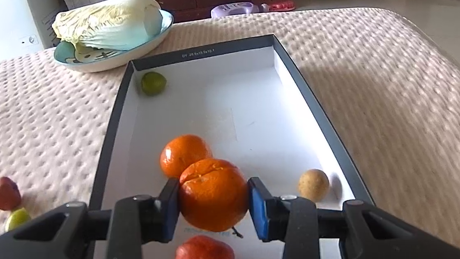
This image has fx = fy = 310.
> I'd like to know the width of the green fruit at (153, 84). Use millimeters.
Approximately 32 mm
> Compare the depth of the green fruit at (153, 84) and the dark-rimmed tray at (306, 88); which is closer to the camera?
The dark-rimmed tray
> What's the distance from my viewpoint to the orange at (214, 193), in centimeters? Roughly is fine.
Approximately 13 cm
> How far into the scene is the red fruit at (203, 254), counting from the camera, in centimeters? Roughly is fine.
Approximately 16 cm
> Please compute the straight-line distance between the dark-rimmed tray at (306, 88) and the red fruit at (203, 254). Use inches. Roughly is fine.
Approximately 6 in
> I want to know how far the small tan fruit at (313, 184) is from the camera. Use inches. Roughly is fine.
Approximately 8 in
